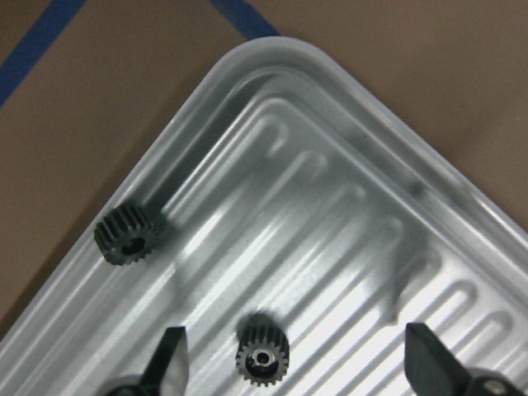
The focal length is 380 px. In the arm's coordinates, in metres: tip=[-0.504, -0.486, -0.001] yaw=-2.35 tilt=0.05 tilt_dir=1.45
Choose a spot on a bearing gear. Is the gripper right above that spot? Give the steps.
Bearing gear: pixel (125, 238)
Where the gripper would land: (294, 338)
Error right in the image ≈ -0.061 m
Error up in the image ≈ 0.048 m
Image right, in the arm's axes = (cos(yaw), sin(yaw)) = (cos(-2.35), sin(-2.35)) = (-0.703, -0.711)
Image up, in the arm's axes = (-sin(yaw), cos(yaw)) = (0.711, -0.703)
Move = error right × image right + error up × image up = -0.061 × (-0.703, -0.711) + 0.048 × (0.711, -0.703) = (0.077, 0.010) m
Target = tip + move = (-0.504, -0.486) + (0.077, 0.010) = (-0.427, -0.476) m
Distance to move = √(0.077² + 0.010²) = 0.078 m
Lined up (within 0.02 m)? 0.078 ≥ 0.02, so no
